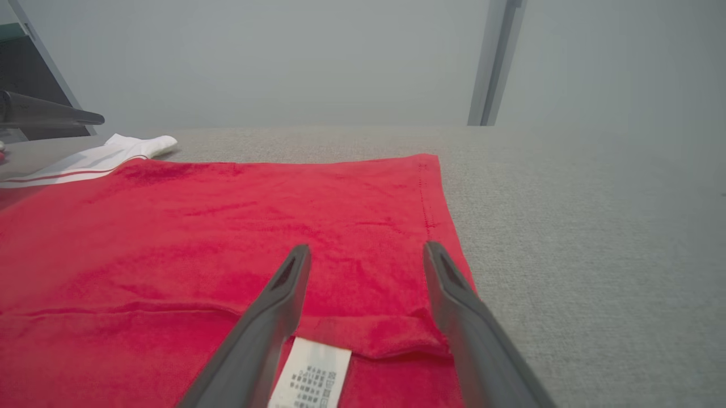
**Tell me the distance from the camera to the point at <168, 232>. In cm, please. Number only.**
18.9

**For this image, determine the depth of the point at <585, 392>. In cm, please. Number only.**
11.8

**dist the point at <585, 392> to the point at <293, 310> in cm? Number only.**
13.1

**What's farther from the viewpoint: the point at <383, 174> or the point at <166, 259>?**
point at <383, 174>

